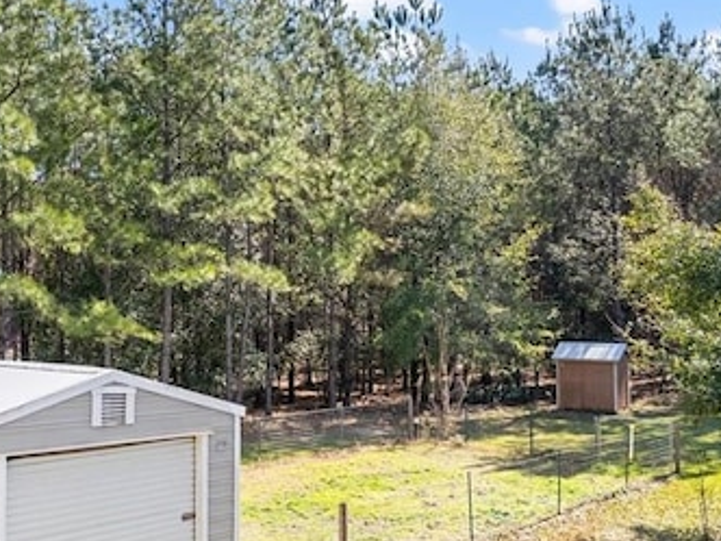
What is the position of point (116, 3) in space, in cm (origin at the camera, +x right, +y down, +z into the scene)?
(-432, -470, 1502)

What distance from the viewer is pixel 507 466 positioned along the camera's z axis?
1414 cm

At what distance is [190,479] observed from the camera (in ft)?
22.3

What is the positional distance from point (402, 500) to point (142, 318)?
27.9 feet

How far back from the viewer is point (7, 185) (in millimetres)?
13541

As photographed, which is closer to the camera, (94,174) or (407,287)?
(94,174)

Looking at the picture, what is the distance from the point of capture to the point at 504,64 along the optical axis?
109 feet

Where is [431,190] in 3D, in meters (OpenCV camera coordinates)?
(1.48, -1.72, 19.19)

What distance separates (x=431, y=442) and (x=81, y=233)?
25.3 ft

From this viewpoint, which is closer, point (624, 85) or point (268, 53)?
point (268, 53)

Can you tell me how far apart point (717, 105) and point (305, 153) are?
48.1 ft

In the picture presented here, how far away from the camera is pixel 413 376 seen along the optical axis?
22.6 m

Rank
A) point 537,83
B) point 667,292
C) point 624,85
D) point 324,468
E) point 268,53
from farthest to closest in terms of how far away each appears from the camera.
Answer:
point 537,83 → point 624,85 → point 268,53 → point 324,468 → point 667,292

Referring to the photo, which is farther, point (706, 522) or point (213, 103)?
point (213, 103)

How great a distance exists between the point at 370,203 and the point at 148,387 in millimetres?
12478

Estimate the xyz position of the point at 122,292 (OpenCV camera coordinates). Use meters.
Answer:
(-4.85, 0.43, 17.01)

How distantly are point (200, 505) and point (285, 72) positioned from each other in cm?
1258

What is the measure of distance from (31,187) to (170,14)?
4017 millimetres

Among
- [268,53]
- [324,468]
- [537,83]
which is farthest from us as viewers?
[537,83]

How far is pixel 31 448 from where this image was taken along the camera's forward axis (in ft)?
18.6

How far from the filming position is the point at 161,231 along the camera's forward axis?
16.0 m

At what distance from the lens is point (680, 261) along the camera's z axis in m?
9.69

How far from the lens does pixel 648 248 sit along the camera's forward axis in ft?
38.3
